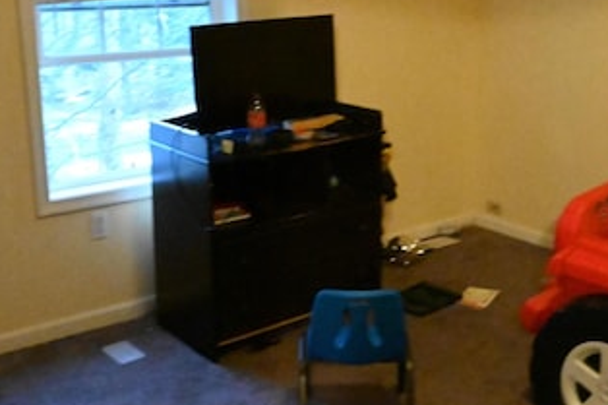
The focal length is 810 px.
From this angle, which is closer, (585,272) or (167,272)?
(585,272)

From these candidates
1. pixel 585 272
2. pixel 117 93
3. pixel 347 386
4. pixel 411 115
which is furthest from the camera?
pixel 411 115

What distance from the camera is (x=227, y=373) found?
10.1 feet

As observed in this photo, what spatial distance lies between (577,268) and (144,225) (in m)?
1.89

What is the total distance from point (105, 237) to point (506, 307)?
173 cm

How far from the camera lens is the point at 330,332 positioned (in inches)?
100

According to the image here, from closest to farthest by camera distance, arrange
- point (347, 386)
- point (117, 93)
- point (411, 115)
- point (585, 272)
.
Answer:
point (585, 272), point (347, 386), point (117, 93), point (411, 115)

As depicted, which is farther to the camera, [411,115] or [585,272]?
[411,115]

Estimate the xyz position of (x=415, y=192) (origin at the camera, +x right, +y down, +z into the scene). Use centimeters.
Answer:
(60, -5, 435)

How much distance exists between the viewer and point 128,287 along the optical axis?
3.55 m

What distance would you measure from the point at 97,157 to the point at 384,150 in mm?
1324

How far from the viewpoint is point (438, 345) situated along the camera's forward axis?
3.21m

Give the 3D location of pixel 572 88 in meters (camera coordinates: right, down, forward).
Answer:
(1.33, -0.56, 3.90)

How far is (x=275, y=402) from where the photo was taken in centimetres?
287

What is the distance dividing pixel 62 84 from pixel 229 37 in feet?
2.27

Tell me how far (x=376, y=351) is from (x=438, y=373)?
0.56 metres

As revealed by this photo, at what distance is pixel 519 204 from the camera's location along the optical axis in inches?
170

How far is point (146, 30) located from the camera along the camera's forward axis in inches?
137

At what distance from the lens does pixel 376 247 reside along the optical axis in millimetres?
3523

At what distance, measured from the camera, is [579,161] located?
3953 millimetres

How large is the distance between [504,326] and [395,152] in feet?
4.02

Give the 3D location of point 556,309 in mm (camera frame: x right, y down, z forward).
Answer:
(790, 332, 2515)

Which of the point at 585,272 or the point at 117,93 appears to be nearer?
the point at 585,272
